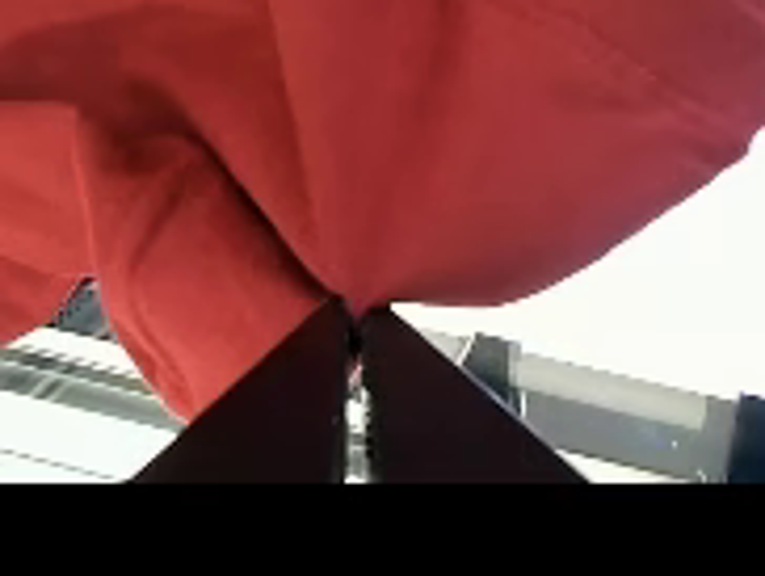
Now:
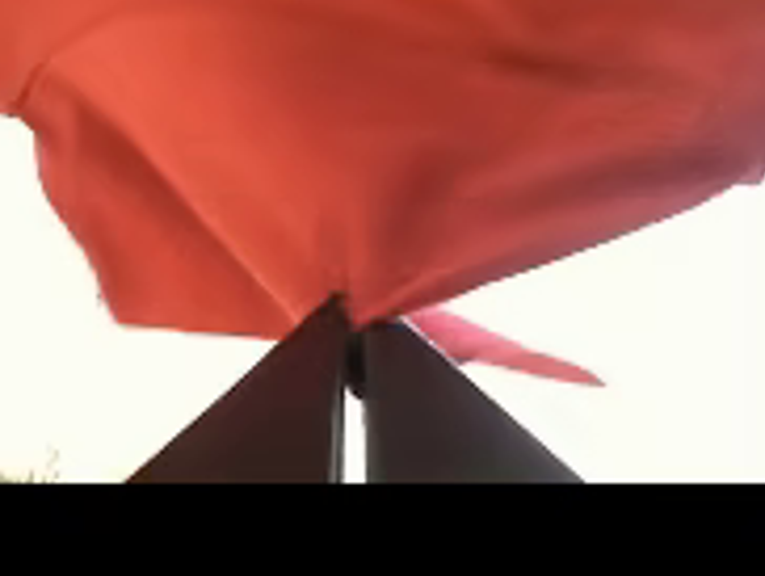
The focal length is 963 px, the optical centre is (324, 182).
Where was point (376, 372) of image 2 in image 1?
on the gripper
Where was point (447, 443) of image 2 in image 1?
on the gripper
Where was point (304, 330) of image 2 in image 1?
on the gripper
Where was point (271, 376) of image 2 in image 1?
on the gripper
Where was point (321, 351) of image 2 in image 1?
on the gripper
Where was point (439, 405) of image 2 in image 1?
on the gripper
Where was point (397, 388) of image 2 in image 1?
on the gripper
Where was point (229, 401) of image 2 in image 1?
on the gripper
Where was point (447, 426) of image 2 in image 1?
on the gripper
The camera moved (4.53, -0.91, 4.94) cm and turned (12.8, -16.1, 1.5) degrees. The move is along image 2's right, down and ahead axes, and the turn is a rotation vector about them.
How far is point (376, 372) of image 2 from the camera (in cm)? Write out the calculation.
Same point in image 1: it moves with the camera, so can't triangulate
Depth by eye ≈ 13.1 cm
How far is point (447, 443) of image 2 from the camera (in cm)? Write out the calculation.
Same point in image 1: it moves with the camera, so can't triangulate
Depth by eye ≈ 10.9 cm
